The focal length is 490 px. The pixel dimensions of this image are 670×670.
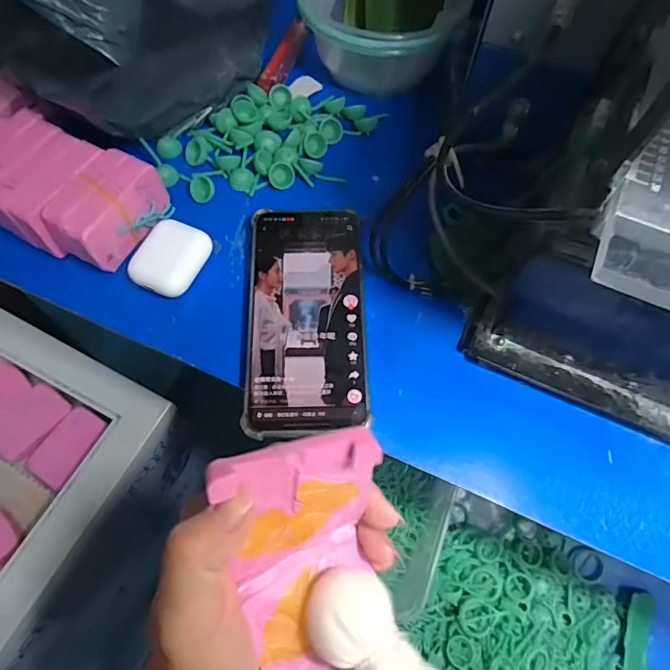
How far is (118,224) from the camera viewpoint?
0.32 meters

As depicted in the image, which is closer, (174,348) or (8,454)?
(174,348)

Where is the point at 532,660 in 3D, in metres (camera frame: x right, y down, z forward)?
(0.145, 0.240, 0.358)

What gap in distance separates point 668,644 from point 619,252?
1.248 ft

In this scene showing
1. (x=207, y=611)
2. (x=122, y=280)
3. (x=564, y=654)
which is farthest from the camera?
(x=564, y=654)

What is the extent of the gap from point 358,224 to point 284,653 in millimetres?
258

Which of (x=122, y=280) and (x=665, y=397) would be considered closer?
(x=665, y=397)

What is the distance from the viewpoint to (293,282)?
32.7 cm

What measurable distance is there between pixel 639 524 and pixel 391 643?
17.0cm

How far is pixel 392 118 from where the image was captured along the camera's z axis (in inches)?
16.12

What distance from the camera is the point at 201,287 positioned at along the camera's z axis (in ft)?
1.10

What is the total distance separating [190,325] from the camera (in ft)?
1.07

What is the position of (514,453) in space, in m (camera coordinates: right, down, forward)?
(0.110, 0.073, 0.299)

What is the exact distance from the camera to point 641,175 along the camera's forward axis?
0.576ft

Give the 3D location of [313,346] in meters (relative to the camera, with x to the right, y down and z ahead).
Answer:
(-0.014, 0.007, 0.309)

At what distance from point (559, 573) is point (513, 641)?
6.5 centimetres

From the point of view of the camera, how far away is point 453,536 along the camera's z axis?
397 mm

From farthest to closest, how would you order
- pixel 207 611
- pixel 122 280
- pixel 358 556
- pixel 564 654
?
pixel 564 654
pixel 122 280
pixel 358 556
pixel 207 611

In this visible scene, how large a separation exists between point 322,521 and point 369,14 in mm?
384

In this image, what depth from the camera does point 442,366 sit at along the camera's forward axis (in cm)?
32.0

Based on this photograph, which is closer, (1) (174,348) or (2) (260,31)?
(1) (174,348)

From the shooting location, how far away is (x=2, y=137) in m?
0.33
